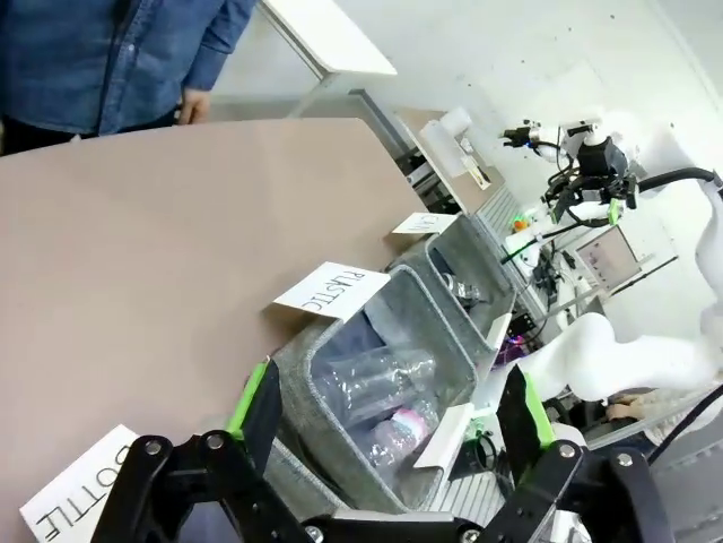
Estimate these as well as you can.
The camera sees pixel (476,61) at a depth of 275.7 centimeters.
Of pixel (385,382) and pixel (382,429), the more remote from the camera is pixel (385,382).
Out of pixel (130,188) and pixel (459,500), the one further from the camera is pixel (459,500).
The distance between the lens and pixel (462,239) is 89.1 centimeters.
